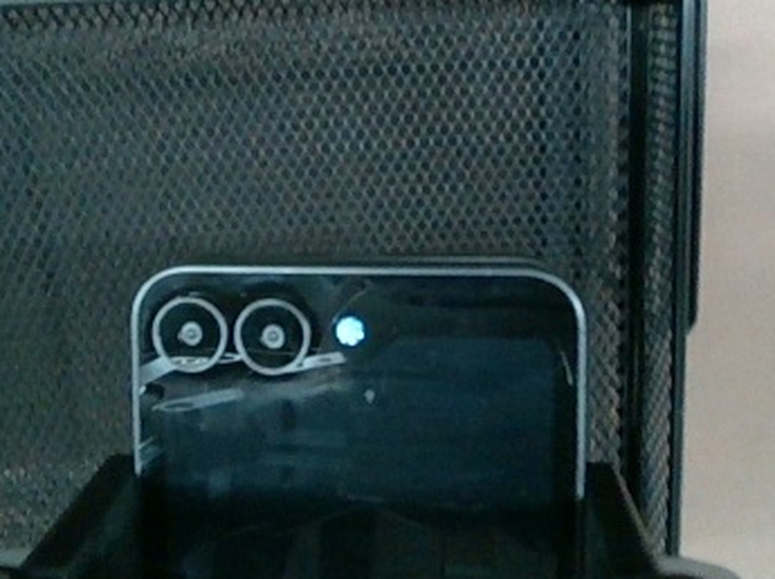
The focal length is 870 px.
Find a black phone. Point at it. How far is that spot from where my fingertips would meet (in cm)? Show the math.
Where the fingertips would meet: pixel (368, 495), depth ≈ 16.4 cm
Black phone: pixel (362, 432), depth ≈ 14.1 cm
Ahead = object depth − fingertip depth = 14.1 − 16.4 = -2.3 cm
Right of the fingertips ≈ 0.1 cm
Down from the fingertips ≈ -1.9 cm
Total distance = √(ahead² + right² + down²) = √((-2.3)² + 0.1² + (-1.9)²) = 3.0 cm
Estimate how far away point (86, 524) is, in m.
0.129
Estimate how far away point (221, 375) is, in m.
0.142
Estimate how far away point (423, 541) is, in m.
0.141
